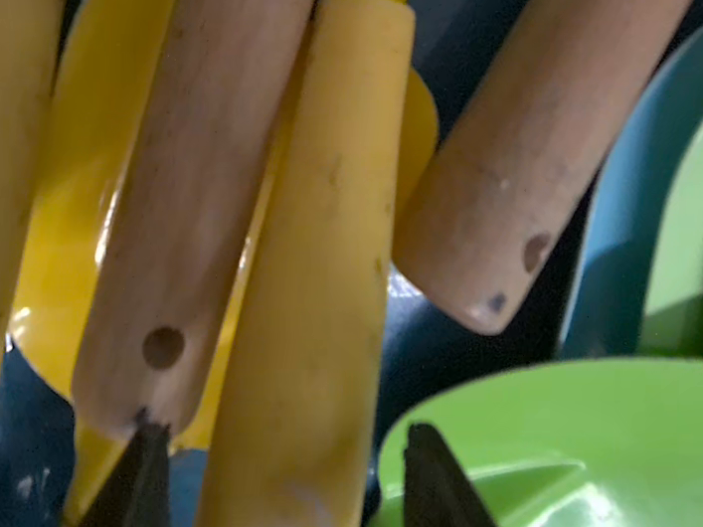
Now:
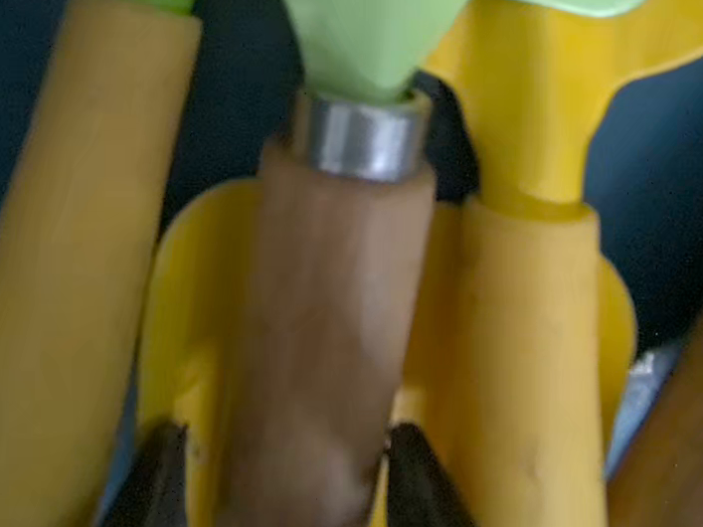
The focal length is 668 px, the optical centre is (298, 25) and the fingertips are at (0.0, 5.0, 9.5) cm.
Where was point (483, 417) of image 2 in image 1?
[304, 143]
